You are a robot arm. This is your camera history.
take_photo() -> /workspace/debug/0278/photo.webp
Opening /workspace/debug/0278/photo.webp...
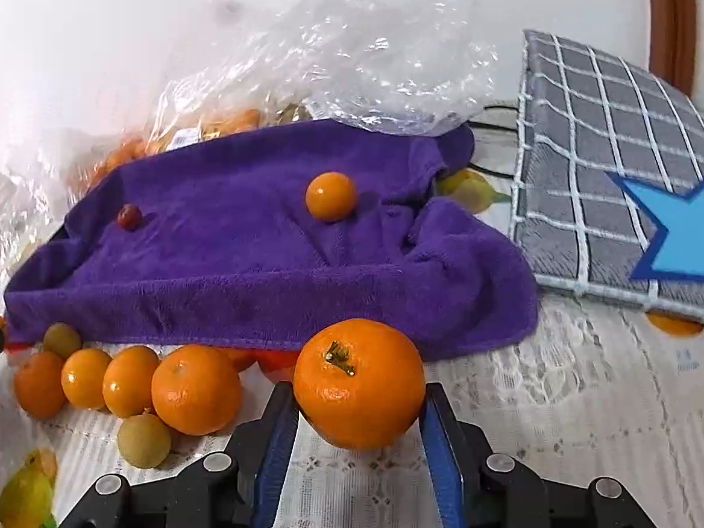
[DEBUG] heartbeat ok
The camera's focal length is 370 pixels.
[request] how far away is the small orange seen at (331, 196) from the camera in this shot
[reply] 21.8 cm.
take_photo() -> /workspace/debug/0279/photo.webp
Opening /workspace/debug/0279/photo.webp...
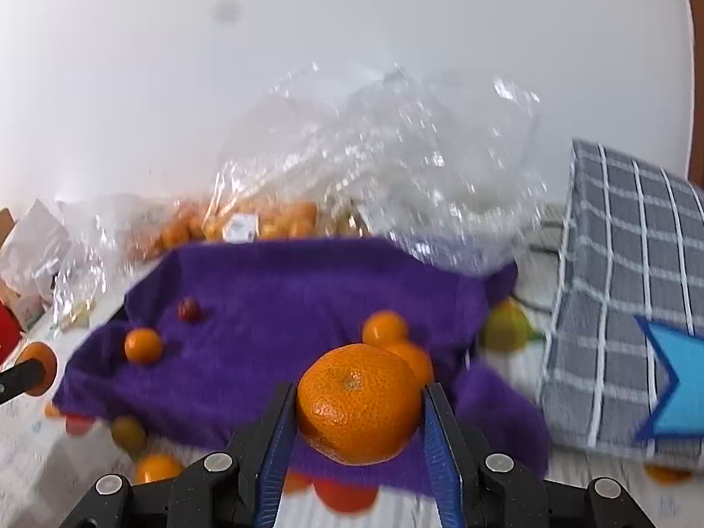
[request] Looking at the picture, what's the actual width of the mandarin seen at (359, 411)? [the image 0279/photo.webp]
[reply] Roughly 3.8 cm.
